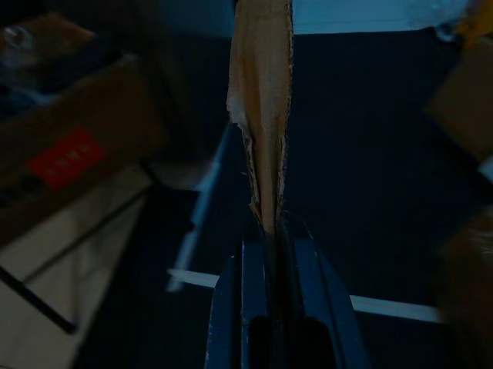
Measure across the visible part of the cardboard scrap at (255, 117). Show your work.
Physical size ~ 1.8 cm
Endpoints: (230, 116), (286, 119)
Apparent size = sqrt((286 - 230)**2 + (119 - 116)**2) = 56 px
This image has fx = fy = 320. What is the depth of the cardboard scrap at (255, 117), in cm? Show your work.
Depth = focal length * physical size / apparent size = 320 * 1.8 / 56 = 10.3 cm
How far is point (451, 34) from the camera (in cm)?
124.1
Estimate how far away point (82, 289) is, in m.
0.866
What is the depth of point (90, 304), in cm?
83.5
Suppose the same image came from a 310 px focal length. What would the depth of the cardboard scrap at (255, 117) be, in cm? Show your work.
Depth = focal length * physical size / apparent size = 310 * 1.8 / 56 = 10.0 cm
